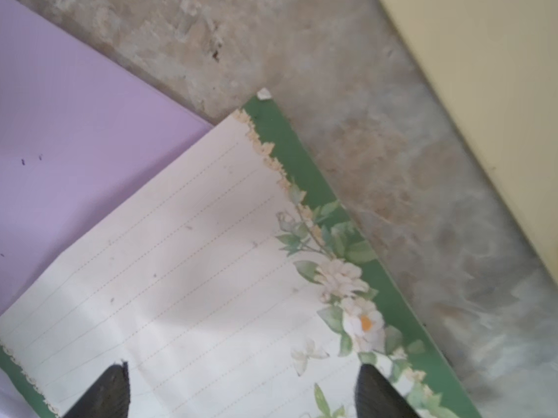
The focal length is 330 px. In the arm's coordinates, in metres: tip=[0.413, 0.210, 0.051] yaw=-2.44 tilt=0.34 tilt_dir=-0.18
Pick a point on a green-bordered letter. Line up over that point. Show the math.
Green-bordered letter: pixel (187, 276)
Spot straight below the gripper: (243, 340)
Gap right in the picture ≈ -0.020 m
Gap up in the picture ≈ 0.020 m
Picture right, in the arm's axes = (cos(yaw), sin(yaw)) = (cos(-2.44), sin(-2.44)) = (-0.764, -0.645)
Picture up, in the arm's axes = (-sin(yaw), cos(yaw)) = (0.645, -0.764)
Move = gap right * picture right + gap up * picture up = -0.020 * (-0.764, -0.645) + 0.020 * (0.645, -0.764) = (0.028, -0.002) m
New position = tip + move = (0.413, 0.210) + (0.028, -0.002) = (0.441, 0.208) m
Length of the move = sqrt(0.028^2 + (-0.002)^2) = 0.028 m
Lined up already (within 0.02 m)? 0.028 >= 0.02, so no
